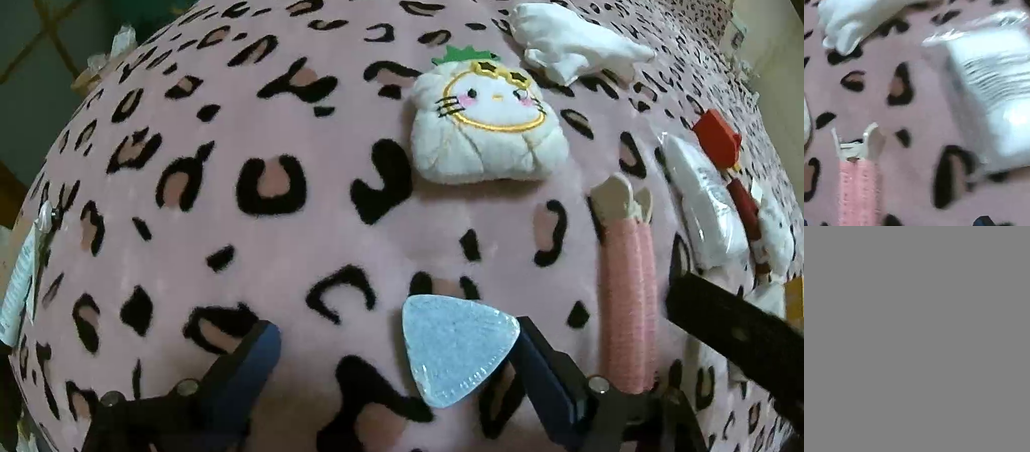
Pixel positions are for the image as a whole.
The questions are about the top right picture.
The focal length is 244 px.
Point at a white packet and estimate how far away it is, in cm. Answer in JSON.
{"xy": [1017, 97], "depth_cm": 11.2}
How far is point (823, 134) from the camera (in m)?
0.185
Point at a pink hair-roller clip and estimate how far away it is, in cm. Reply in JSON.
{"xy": [858, 225], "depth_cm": 13.7}
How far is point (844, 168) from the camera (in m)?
0.149
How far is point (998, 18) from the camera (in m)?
0.167
